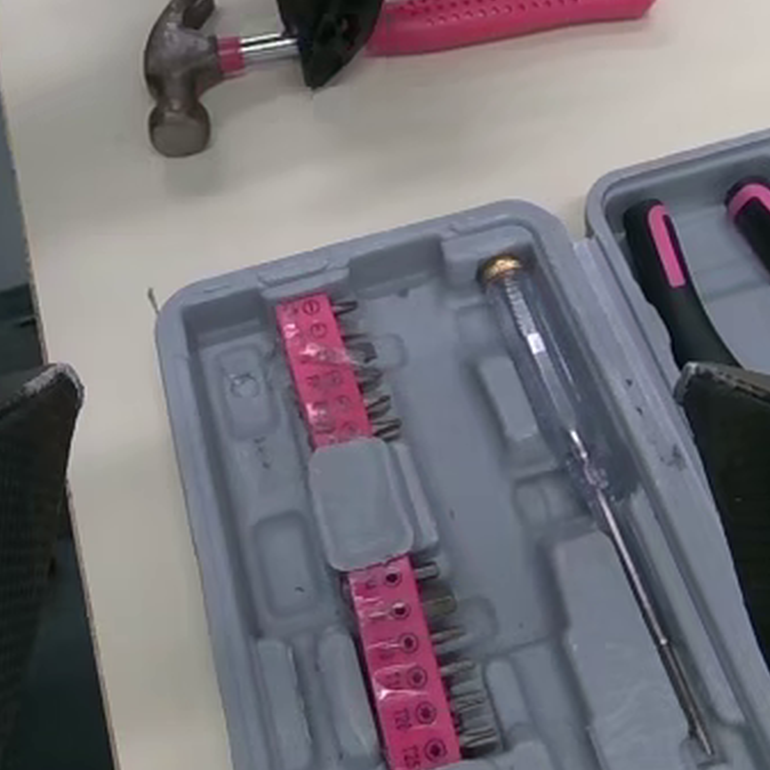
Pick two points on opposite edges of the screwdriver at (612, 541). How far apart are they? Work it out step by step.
Real size ≈ 12.8 cm
Endpoints: (498, 258), (692, 739)
Size in pixels = sqrt((692 - 498)^2 + (739 - 258)^2) = 519 px
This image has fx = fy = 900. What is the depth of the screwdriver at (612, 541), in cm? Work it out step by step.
Distance = focal length * real size / size in pixels = 900 * 12.8 / 519 = 22.2 cm
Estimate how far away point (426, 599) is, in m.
0.216
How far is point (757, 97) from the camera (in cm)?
28.8
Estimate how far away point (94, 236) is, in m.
0.292
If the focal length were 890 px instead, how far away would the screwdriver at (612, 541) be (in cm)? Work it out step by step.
Distance = focal length * real size / size in pixels = 890 * 12.8 / 519 = 21.9 cm
